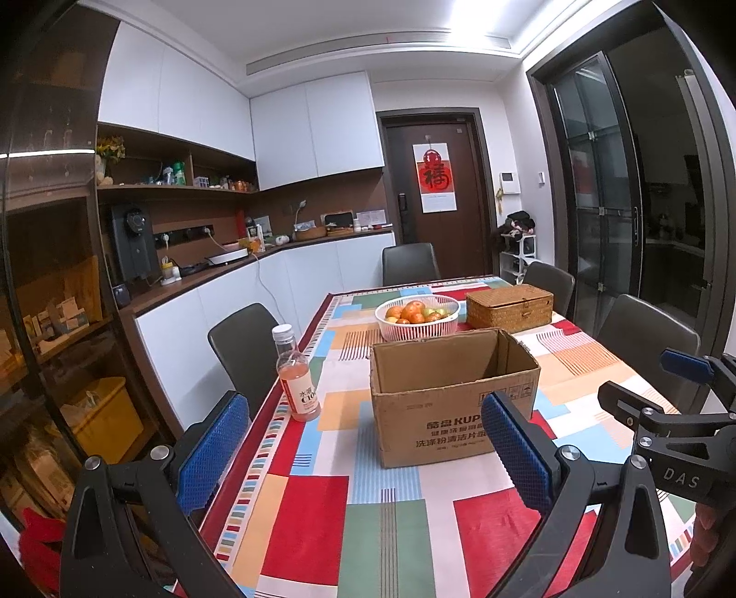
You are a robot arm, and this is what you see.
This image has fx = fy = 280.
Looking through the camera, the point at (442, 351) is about 47.1 cm away.
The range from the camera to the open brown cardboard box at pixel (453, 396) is 33.3 cm.
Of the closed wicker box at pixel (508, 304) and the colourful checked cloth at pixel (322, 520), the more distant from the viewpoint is the closed wicker box.
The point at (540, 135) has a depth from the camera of 153.7 cm.
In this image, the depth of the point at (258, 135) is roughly 187.2 cm.
